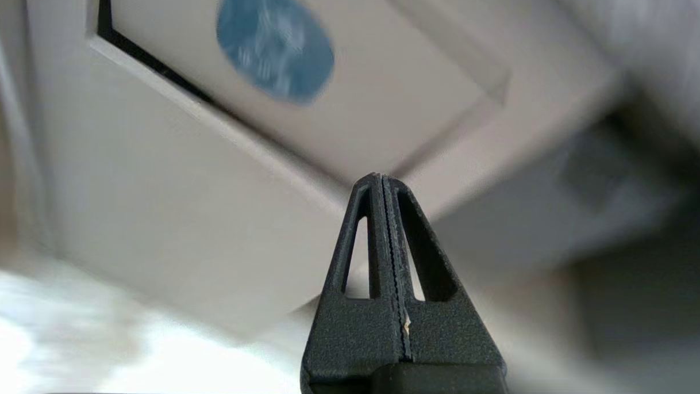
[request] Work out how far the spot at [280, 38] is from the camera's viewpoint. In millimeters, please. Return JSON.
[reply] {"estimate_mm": 273}
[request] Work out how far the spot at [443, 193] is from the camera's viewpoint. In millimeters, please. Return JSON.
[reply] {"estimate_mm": 328}
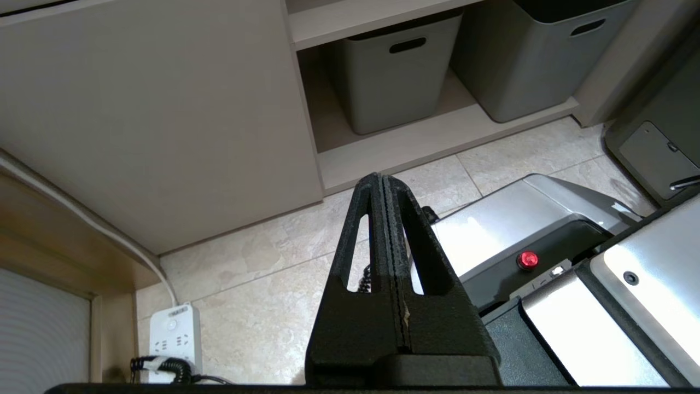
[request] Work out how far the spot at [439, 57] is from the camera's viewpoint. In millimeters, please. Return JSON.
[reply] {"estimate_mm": 745}
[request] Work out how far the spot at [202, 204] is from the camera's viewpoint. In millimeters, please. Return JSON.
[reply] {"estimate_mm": 719}
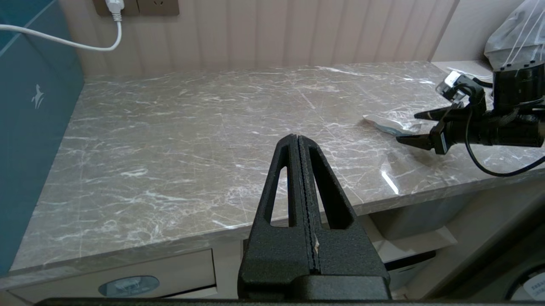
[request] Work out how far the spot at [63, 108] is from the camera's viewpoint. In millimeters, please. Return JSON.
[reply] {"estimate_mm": 519}
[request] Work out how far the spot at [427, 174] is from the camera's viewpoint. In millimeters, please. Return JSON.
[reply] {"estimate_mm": 514}
